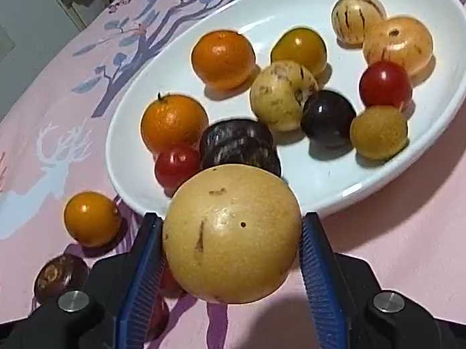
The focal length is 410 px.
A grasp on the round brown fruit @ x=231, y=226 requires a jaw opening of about 1.6 in.
